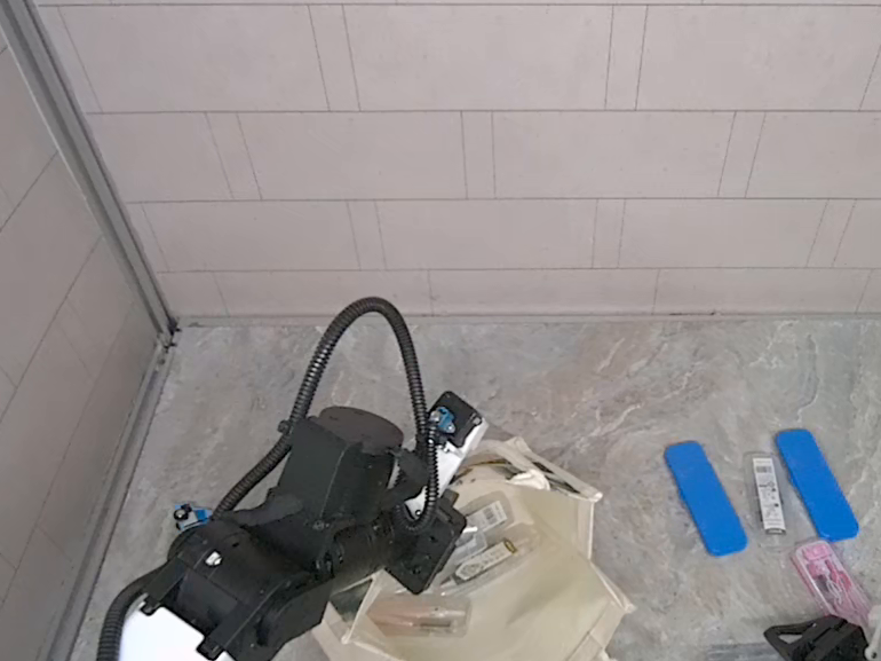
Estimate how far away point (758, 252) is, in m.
1.169
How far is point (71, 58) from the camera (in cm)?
94.0
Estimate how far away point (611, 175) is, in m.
1.071
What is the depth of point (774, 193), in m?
1.098
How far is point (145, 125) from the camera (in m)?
1.023
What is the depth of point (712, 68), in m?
0.968
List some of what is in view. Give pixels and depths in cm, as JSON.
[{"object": "cream canvas tote bag", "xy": [507, 659], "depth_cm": 83.2}, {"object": "clear case with pink compass", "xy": [396, 616], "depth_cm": 88.2}]
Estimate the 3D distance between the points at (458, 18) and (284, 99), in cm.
22.9
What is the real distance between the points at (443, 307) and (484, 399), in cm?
18.8
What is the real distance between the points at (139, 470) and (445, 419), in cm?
62.3
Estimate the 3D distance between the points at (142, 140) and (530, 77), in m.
0.478
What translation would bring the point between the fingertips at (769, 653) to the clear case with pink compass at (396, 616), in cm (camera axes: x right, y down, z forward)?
-38.2, -2.8, 3.2
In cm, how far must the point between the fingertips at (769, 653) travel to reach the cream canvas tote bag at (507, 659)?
26.5
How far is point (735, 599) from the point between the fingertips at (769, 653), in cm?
9.5
